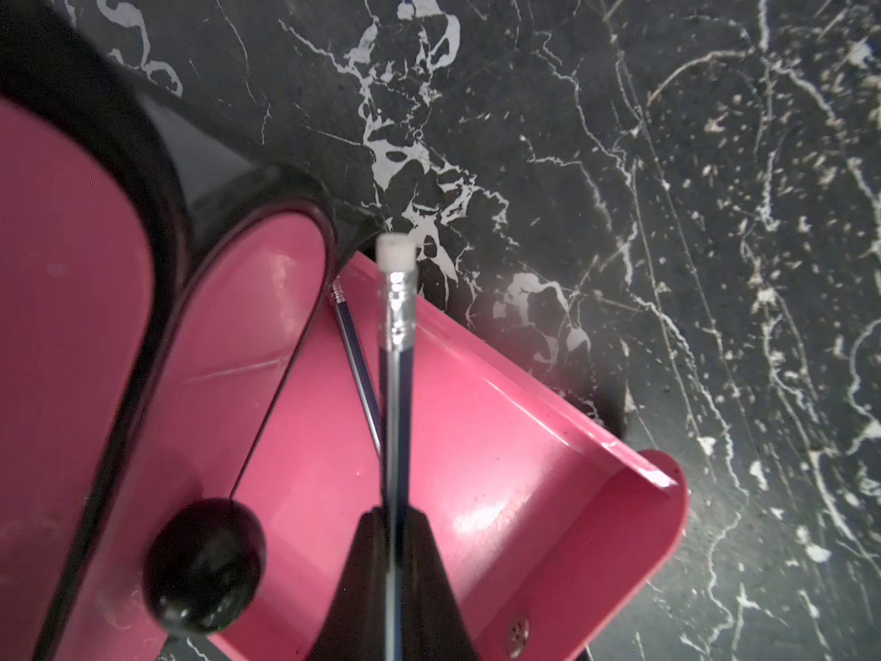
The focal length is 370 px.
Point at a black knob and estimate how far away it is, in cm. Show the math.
Position in the image: (204, 568)
Opposite edges: (161, 532), (248, 604)
Apparent size = sqrt((248 - 161)^2 + (604 - 532)^2) = 113 px
Real size ≈ 2.9 cm
Depth = focal length * real size / apparent size = 370 * 2.9 / 113 = 9.5 cm
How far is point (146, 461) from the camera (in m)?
0.077
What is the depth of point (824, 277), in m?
0.136
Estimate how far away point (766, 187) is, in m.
0.138
